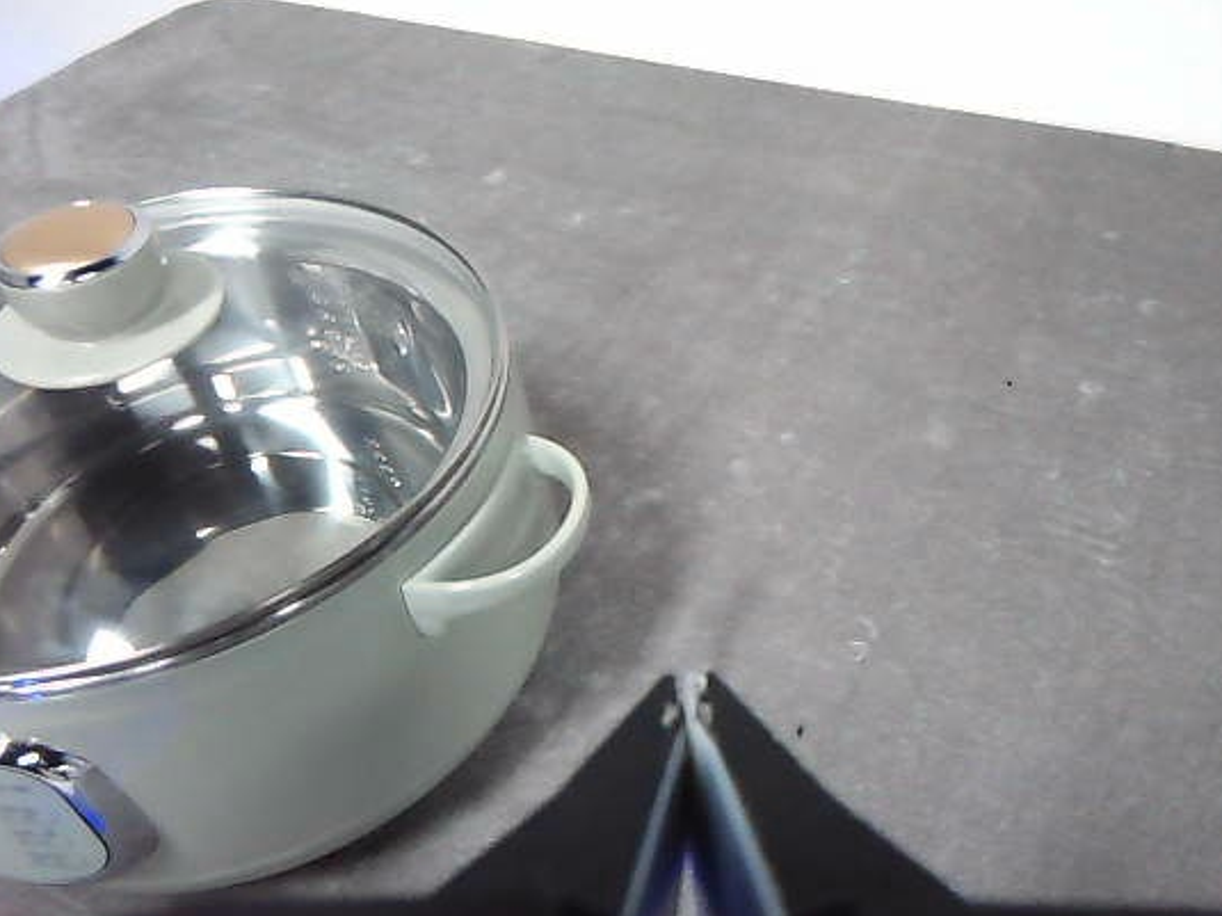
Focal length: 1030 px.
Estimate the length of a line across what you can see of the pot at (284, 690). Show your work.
Real size ~ 25.2 cm
Edges: (266, 190), (266, 876)
Size in the image = 876 - 190 = 686 px
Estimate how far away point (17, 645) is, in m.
0.387
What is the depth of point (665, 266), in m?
0.616
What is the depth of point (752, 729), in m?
0.117
